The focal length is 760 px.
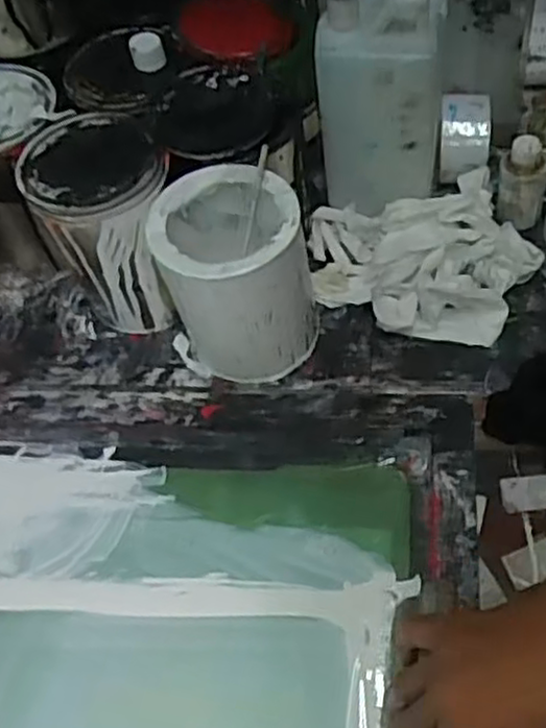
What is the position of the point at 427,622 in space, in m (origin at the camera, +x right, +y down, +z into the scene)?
(0.091, 0.150, 0.433)

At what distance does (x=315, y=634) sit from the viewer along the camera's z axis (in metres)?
0.524

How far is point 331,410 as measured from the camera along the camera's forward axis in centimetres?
57.9

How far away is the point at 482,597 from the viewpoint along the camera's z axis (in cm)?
52.3

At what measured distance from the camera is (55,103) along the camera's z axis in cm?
65.0

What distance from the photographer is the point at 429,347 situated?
0.634 meters

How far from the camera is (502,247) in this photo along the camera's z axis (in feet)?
2.118

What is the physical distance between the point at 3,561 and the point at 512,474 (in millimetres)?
382

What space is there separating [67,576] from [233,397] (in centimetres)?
17.2

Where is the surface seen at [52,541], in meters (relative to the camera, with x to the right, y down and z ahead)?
(-0.157, 0.131, 0.591)

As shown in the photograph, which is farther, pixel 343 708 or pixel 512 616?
pixel 343 708

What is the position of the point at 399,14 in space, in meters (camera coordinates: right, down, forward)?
(0.096, -0.261, 0.555)

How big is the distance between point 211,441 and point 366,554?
147mm

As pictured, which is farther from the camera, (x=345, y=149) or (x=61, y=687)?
(x=345, y=149)

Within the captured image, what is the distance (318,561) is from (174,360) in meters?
0.218

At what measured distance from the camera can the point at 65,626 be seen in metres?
0.551

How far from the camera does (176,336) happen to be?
67.5 centimetres

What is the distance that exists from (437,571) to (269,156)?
33.2 cm

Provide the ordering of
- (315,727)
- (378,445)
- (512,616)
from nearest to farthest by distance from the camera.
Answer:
(512,616) < (315,727) < (378,445)

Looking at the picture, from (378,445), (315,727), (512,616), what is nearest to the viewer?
(512,616)

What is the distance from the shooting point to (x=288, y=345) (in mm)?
610

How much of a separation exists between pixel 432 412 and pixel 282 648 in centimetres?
19.8

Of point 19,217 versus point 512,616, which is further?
point 19,217
